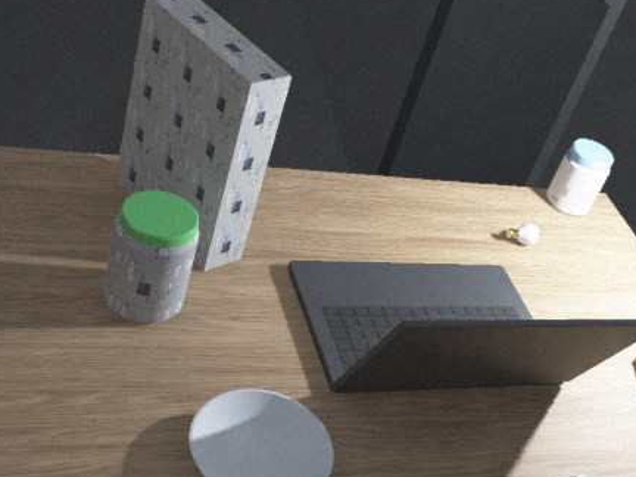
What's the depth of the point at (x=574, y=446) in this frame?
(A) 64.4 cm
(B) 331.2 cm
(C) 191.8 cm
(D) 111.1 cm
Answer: (D) 111.1 cm
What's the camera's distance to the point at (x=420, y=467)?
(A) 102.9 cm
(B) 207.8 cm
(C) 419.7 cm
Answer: (A) 102.9 cm
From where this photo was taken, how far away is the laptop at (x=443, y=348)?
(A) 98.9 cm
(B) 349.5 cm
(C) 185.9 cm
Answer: (A) 98.9 cm
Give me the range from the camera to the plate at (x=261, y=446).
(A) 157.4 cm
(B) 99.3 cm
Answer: (B) 99.3 cm
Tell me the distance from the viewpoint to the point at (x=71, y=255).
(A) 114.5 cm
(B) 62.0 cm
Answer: (A) 114.5 cm
